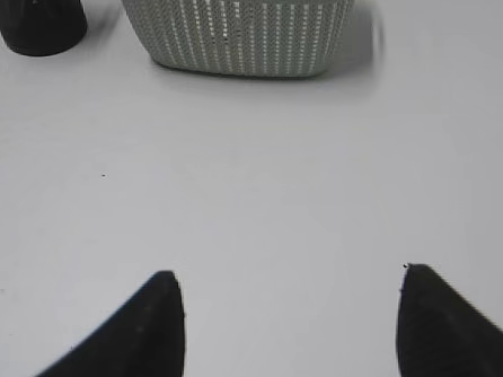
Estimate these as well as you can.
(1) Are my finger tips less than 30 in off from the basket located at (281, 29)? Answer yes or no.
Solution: Yes.
